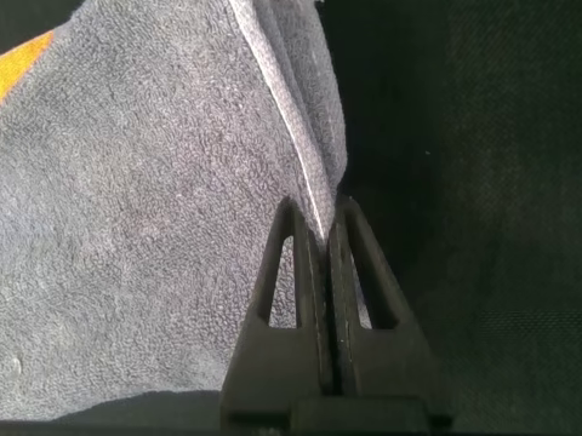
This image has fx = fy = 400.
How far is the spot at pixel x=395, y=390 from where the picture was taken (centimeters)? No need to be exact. It's roughly 8 cm from the lens.
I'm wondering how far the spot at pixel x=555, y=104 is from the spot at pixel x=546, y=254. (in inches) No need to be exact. My estimate is 2 in.
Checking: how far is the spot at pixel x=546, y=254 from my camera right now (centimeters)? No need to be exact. I'd estimate 16 cm.
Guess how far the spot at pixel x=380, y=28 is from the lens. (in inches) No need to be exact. The spot at pixel x=380, y=28 sits about 6 in away.
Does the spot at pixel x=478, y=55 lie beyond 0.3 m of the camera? no
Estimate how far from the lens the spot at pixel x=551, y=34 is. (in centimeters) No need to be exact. That's 15 cm.
